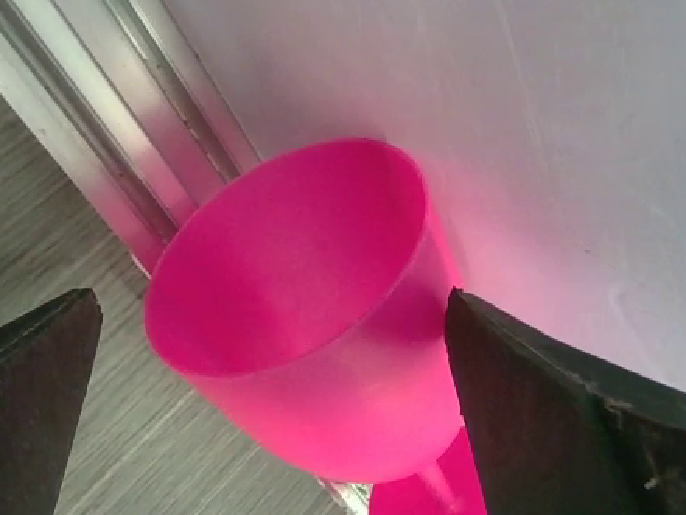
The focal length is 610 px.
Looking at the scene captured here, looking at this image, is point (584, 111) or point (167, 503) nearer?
point (584, 111)

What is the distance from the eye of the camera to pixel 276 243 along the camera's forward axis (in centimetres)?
17.8

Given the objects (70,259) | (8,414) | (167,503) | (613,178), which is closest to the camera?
(8,414)

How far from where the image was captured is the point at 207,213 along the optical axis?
172 millimetres

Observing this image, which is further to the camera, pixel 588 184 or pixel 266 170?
pixel 266 170

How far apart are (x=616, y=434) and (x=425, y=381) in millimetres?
70

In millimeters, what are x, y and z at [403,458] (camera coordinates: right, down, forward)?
(15, 50, 157)

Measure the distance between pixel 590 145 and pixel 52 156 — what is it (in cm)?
12.3

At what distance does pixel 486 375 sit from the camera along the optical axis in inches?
4.95

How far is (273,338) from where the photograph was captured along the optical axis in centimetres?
18.3

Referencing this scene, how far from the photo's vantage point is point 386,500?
9.99 inches

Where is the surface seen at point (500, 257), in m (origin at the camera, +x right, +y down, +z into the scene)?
(0.042, 0.000, 0.172)

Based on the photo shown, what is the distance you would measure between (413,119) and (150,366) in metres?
0.10

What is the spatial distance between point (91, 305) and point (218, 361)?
41mm

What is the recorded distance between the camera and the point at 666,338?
0.15 m

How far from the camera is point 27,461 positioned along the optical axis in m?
0.10

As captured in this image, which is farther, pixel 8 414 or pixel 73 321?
pixel 73 321

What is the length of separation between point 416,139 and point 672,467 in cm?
10.3

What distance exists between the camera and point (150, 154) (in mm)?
184

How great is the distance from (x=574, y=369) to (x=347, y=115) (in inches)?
3.86

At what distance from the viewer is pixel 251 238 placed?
17.7 cm

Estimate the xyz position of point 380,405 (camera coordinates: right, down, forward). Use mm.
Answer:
(8, 33, 141)

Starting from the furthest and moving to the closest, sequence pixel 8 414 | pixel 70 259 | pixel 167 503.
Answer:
pixel 167 503
pixel 70 259
pixel 8 414
